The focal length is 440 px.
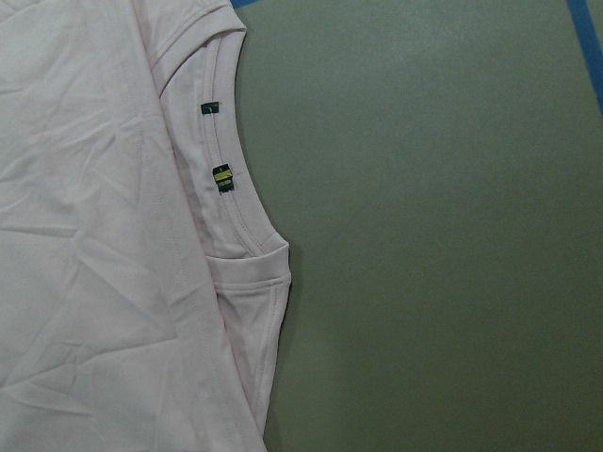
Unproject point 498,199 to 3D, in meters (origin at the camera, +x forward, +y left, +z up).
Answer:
(0.258, -0.116, 0.015)

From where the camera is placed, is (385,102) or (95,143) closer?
(385,102)

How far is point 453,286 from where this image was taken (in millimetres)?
259

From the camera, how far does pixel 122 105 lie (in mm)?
314

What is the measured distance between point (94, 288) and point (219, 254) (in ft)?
0.311

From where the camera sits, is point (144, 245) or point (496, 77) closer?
point (496, 77)

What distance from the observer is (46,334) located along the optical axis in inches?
12.19

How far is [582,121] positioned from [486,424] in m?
0.184

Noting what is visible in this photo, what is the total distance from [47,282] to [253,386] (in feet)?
0.553

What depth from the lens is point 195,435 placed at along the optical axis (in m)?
0.281

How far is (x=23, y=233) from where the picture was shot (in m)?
0.322

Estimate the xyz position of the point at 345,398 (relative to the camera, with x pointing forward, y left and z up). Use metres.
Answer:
(0.266, -0.026, -0.107)

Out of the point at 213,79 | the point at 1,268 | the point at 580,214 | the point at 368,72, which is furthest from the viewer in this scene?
the point at 1,268

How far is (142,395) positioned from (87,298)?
3.10 inches

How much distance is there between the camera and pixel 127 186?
306 millimetres

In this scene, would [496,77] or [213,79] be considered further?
[213,79]

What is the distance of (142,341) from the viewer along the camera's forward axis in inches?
11.61

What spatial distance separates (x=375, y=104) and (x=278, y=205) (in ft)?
0.295

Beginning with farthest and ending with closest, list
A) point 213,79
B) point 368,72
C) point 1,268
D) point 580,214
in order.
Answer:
point 1,268 → point 213,79 → point 368,72 → point 580,214

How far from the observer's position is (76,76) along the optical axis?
0.325 m

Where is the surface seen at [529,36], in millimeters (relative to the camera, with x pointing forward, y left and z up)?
(262, -137, 114)

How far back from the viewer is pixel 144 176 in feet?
0.993

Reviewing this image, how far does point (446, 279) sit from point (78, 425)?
0.265 meters
